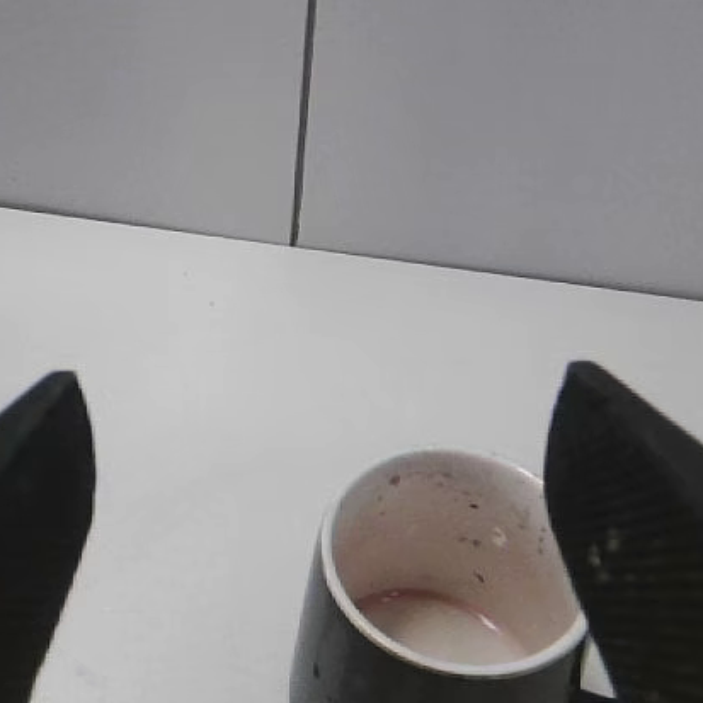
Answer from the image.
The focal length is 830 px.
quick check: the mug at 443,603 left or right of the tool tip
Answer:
right
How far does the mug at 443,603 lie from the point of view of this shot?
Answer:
0.298 m
